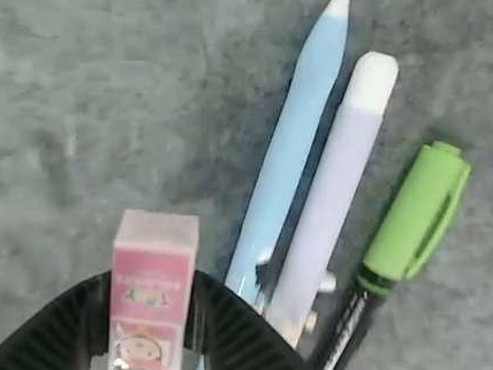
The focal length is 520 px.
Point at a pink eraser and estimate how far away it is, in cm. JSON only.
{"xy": [154, 248], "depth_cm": 11.3}
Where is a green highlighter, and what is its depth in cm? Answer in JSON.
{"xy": [421, 212], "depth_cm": 15.5}
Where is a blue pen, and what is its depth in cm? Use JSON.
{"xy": [321, 57], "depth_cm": 14.2}
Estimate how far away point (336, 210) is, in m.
0.15
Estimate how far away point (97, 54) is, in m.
0.15
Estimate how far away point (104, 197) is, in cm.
16.3
